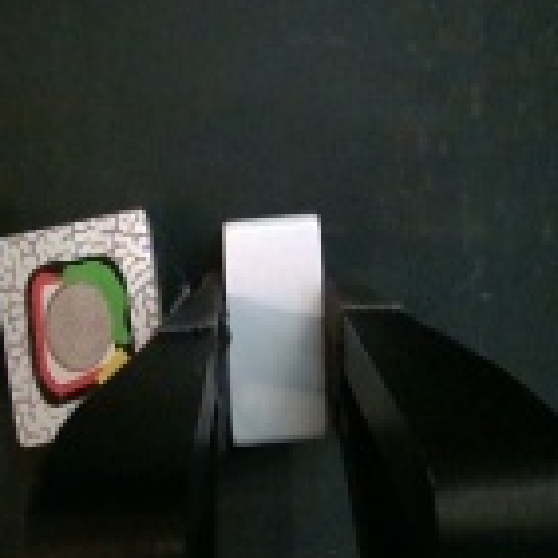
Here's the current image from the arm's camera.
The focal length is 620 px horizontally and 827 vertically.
> Is it more than 42cm from the camera to the spot at (x=160, y=184)?
Options: No | Yes
No
> Please tell me the depth of the spot at (x=453, y=148) as seen from the camera.
Options: 53.3cm | 30.9cm | 10.4cm | 18.0cm
18.0cm
> Depth estimate for the spot at (x=282, y=282), please.
Options: 8.0cm | 13.3cm
13.3cm
> Tell me the distance between the camera and the spot at (x=93, y=358).
Options: 25.7cm | 46.5cm | 14.2cm | 84.0cm
14.2cm
